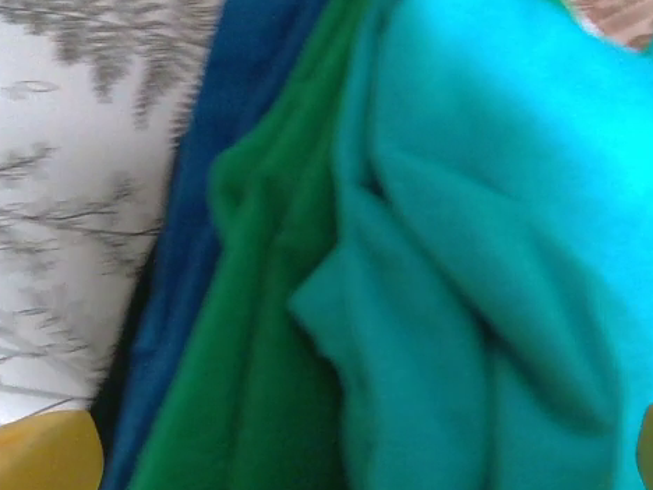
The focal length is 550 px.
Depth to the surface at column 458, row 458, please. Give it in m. 0.088
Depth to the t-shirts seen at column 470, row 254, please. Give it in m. 0.091
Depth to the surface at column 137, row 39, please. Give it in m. 0.180
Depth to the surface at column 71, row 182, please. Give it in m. 0.163
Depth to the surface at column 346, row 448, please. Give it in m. 0.103
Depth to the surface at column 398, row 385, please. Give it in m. 0.092
